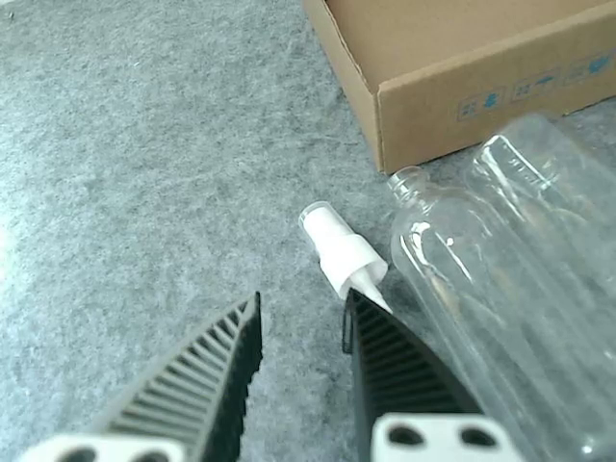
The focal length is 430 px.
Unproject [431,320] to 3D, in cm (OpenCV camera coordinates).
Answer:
(4.8, 3.4, 16.9)

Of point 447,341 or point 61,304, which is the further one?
point 61,304

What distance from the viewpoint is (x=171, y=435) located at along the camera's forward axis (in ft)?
0.255

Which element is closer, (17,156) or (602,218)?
(602,218)

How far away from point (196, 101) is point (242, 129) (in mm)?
45

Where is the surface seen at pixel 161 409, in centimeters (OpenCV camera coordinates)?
(-2.8, 3.4, 8.4)

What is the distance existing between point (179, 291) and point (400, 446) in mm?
160

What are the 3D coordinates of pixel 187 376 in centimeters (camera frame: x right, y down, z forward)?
(-2.6, 3.1, 9.4)

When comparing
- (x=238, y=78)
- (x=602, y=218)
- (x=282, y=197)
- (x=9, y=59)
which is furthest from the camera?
(x=9, y=59)

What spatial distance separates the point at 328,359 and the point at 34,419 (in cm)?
14.5

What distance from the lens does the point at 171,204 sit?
0.788 feet

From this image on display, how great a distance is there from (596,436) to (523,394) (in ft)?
0.079

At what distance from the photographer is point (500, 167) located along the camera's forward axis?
0.587 ft

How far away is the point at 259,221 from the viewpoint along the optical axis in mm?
219

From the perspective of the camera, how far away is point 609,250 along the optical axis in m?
0.151

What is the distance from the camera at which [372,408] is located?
0.282 feet

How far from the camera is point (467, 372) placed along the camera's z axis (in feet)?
0.518

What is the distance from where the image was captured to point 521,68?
16.0 centimetres

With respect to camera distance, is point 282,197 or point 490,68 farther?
point 282,197

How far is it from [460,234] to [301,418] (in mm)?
95

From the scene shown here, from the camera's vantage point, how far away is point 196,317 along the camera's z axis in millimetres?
204

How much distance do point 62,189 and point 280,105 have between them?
0.476 ft

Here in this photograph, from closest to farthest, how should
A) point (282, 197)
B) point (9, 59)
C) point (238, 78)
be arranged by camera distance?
point (282, 197)
point (238, 78)
point (9, 59)
